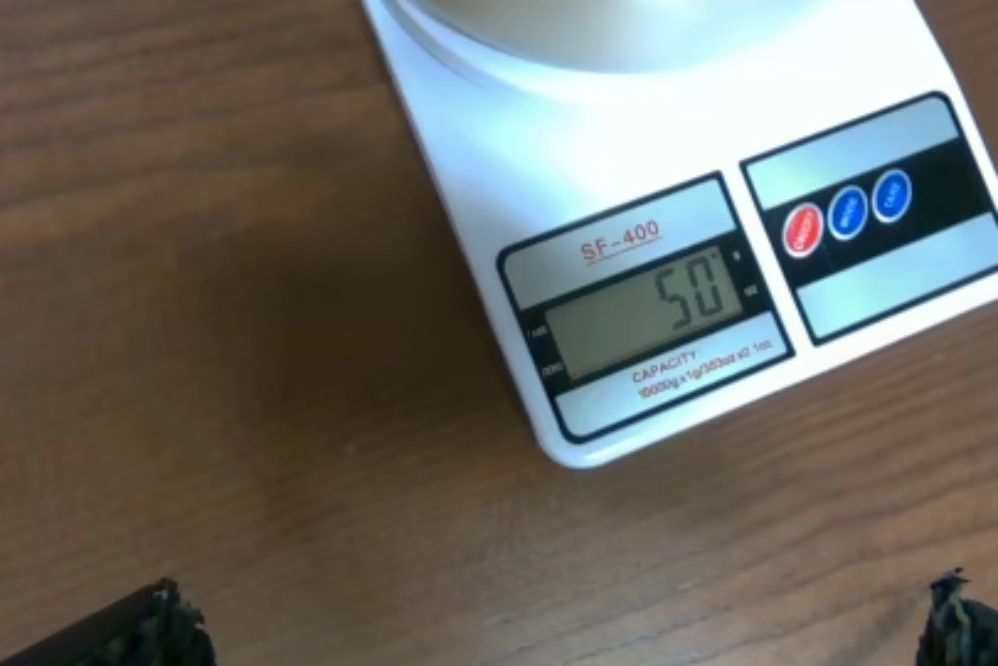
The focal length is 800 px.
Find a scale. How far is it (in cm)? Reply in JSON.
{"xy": [735, 215], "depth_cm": 22.1}
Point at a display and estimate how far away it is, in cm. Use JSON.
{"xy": [673, 299], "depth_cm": 21.7}
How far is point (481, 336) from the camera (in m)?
0.229
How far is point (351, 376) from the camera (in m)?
0.224
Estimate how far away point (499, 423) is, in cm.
22.5
